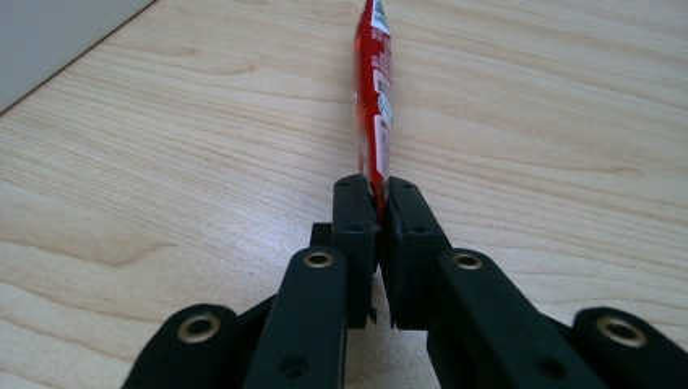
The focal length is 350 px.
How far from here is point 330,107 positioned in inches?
6.27

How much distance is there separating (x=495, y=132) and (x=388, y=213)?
94mm

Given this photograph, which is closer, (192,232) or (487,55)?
(192,232)

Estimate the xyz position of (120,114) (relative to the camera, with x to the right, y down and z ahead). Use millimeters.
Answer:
(-95, -34, 150)

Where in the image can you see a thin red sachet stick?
(374, 106)

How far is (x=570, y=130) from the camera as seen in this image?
0.529 ft

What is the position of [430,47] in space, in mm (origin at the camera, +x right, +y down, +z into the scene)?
(47, -79, 191)

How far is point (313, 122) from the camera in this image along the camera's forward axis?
154 millimetres

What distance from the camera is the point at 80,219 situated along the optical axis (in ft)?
0.398

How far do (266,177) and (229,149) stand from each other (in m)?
0.021

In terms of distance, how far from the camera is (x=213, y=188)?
0.432ft

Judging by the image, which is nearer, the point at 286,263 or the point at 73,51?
the point at 286,263

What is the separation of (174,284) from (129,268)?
1.7 cm

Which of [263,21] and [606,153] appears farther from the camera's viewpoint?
[263,21]

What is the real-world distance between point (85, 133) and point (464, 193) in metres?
0.155

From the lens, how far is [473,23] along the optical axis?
0.207 m

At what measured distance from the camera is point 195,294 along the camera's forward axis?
10.9 cm

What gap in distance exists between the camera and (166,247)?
11.8cm
